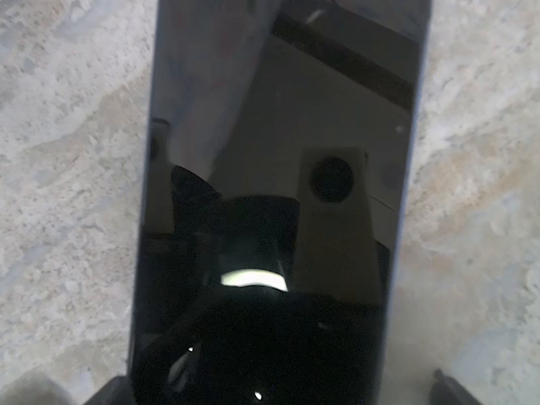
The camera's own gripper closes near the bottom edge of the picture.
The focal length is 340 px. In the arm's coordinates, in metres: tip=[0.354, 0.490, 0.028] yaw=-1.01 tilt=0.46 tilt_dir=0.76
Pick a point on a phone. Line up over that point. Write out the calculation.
Phone: pixel (292, 28)
Going straight down, the gripper lands at: (278, 396)
Gap right in the picture ~ 0.004 m
Gap up in the picture ~ 0.093 m
Picture right, in the arm's axes = (cos(yaw), sin(yaw)) = (cos(-1.01), sin(-1.01)) = (0.532, -0.847)
Picture up, in the arm's axes = (-sin(yaw), cos(yaw)) = (0.847, 0.532)
Move = gap right * picture right + gap up * picture up = 0.004 * (0.532, -0.847) + 0.093 * (0.847, 0.532) = (0.081, 0.046) m
New position = tip + move = (0.354, 0.490) + (0.081, 0.046) = (0.435, 0.536) m
Distance to move = sqrt(0.081**2 + 0.046**2) = 0.093 m
Lined up before the move (within 0.02 m)? 0.093 >= 0.02, so no
